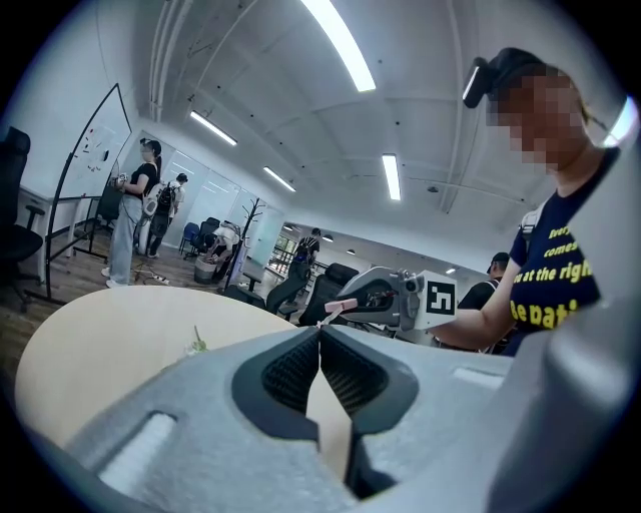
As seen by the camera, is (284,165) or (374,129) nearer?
(374,129)

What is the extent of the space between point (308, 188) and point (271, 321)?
551.2 cm

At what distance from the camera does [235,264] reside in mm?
2349

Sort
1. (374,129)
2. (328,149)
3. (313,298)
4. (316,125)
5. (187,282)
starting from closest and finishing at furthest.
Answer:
(313,298) → (187,282) → (374,129) → (316,125) → (328,149)

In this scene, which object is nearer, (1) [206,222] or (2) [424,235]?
(1) [206,222]

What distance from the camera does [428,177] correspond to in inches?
107.35

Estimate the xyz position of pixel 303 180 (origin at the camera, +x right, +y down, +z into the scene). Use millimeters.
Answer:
(-541, -2474, 4981)

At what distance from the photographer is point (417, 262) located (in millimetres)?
4636

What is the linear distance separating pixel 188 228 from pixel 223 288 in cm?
213.2

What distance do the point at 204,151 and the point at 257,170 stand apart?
1730mm

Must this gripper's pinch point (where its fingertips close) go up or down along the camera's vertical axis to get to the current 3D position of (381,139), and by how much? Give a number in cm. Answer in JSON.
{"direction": "up", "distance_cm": 223.4}

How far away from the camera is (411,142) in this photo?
215.4cm

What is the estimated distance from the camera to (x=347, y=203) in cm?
467.6

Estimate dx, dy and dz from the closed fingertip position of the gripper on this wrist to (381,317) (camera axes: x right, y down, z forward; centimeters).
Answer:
(9.1, 5.3, 11.3)

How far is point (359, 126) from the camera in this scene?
2338 millimetres

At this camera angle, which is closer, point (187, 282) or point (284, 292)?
point (284, 292)

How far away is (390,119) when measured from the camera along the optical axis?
6.271ft

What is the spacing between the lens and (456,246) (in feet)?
9.640

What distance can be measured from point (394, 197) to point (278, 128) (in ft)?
10.357

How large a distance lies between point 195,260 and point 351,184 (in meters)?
4.822

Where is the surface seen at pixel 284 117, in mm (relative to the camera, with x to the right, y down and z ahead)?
(-762, -2961, 2649)

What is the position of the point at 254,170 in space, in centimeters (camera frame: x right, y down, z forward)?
(-207.5, -260.2, 431.5)

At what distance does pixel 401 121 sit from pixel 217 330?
3.291 metres

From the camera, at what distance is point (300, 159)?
4123 millimetres

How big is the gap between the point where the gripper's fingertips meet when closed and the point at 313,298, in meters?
1.404

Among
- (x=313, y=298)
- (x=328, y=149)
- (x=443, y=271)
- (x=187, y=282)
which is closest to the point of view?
(x=313, y=298)

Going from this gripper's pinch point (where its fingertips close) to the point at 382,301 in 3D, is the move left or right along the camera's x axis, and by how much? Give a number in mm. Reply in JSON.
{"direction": "right", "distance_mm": 105}
